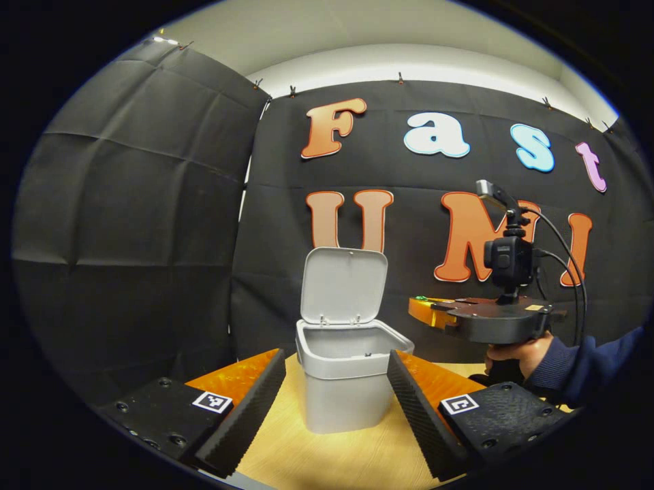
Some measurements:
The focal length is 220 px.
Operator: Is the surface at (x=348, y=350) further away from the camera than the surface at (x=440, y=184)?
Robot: nope
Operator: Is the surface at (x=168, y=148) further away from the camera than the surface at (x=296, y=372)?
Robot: nope
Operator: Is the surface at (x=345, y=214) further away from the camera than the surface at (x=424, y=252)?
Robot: yep
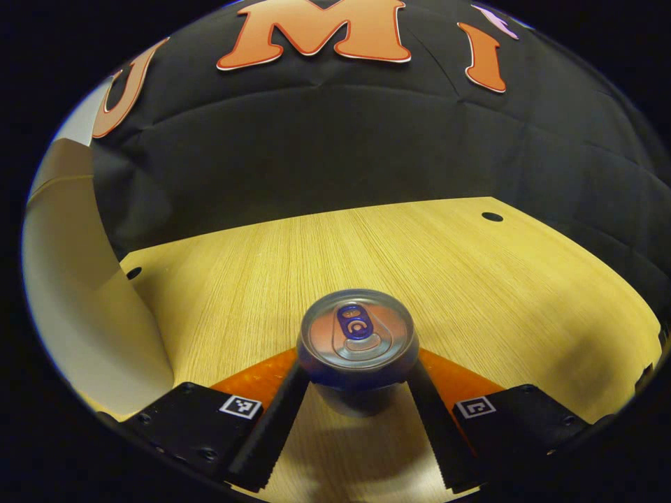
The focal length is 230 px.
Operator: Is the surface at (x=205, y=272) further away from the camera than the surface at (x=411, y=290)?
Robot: yep
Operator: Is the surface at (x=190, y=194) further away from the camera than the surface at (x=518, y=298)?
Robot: yep
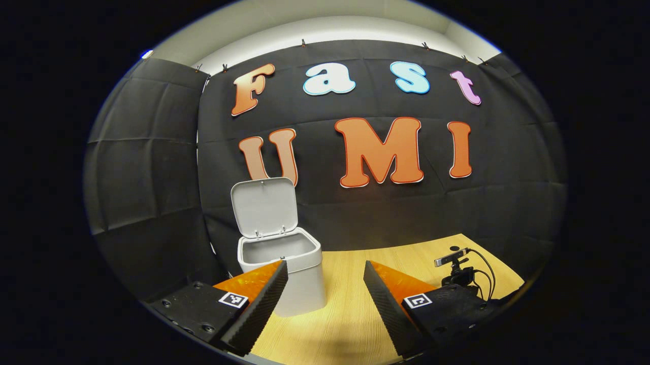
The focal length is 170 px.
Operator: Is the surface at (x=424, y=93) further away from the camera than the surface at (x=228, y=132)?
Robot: nope
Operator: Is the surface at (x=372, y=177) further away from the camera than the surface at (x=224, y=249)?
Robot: nope
